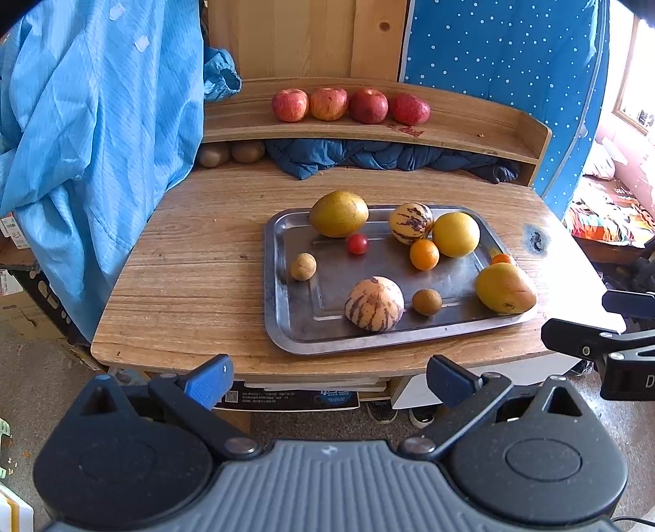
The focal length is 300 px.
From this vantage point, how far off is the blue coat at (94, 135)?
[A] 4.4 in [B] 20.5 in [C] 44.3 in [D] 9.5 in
[D]
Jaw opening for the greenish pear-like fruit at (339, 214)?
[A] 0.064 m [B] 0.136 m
[A]
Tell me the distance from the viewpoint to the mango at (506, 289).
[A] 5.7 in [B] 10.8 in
[B]
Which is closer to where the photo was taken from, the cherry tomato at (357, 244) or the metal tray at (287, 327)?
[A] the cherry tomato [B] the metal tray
[B]
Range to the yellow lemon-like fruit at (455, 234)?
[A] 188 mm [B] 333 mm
[B]
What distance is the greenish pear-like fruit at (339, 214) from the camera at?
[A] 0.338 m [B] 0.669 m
[A]
